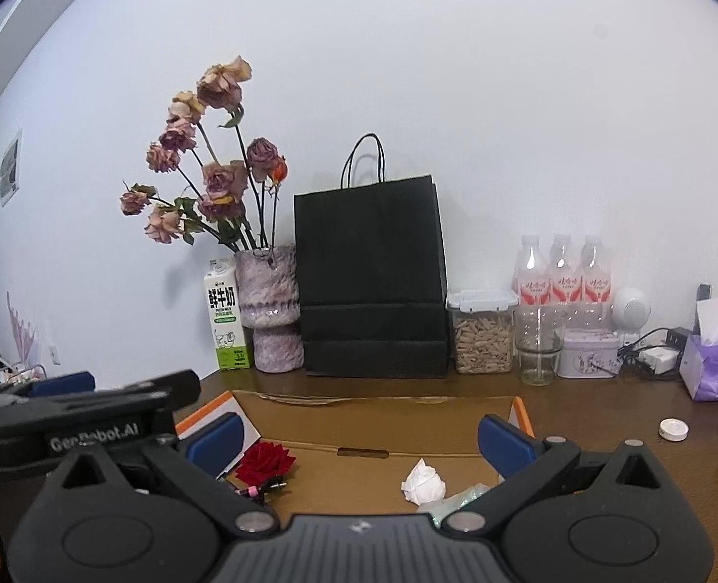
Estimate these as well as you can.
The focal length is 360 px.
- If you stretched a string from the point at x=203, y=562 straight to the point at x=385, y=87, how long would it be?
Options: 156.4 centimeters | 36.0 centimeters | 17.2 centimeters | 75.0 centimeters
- 75.0 centimeters
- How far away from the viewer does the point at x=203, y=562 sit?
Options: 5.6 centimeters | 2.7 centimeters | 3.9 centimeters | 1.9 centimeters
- 3.9 centimeters
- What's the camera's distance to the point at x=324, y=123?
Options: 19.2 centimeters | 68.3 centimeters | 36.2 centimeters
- 68.3 centimeters
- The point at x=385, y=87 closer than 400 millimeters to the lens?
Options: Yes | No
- No
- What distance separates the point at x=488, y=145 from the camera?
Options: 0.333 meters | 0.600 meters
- 0.600 meters
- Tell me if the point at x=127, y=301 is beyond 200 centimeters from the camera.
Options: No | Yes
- No
